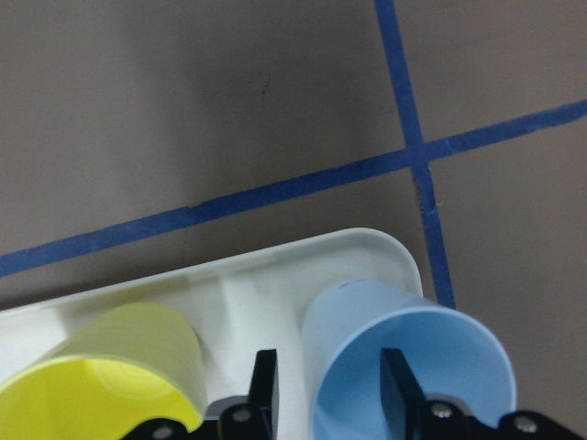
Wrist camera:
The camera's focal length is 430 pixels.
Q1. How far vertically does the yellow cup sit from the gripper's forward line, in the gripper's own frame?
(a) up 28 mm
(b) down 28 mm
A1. b

